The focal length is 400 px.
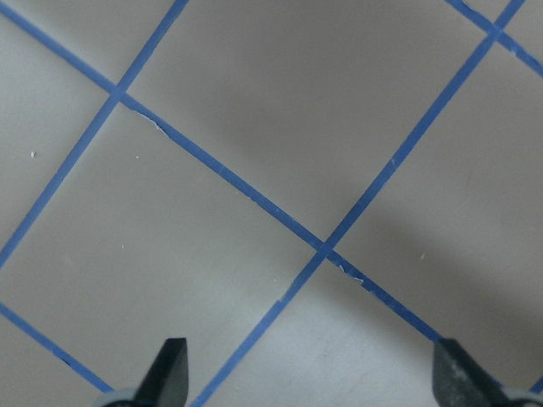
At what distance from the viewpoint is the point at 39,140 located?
0.379 m

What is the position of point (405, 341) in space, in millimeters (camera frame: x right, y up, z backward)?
(126, -130, -377)

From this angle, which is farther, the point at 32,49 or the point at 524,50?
the point at 32,49

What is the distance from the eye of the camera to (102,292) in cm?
38.8

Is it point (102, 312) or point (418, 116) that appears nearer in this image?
point (418, 116)

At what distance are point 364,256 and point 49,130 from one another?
0.315 metres

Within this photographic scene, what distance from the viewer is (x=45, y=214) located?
38.4 centimetres

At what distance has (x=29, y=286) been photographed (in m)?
0.391

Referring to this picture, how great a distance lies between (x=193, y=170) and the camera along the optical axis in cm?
37.3

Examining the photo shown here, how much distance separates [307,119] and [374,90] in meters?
0.064

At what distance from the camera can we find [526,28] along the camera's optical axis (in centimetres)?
34.7

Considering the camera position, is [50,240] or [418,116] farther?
[50,240]

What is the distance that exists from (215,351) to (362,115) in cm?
26.0

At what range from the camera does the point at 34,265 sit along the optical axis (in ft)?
1.277

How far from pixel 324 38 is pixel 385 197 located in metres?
0.152

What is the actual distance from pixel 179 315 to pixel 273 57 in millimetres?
255

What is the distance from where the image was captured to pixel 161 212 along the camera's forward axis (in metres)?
0.378

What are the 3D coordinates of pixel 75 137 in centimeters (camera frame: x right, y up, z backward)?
(-18.2, 6.1, -37.7)

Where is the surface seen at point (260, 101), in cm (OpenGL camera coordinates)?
(-1.0, 9.2, -36.5)

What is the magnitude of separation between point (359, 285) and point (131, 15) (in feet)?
1.057

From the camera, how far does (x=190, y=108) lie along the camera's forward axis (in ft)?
1.210
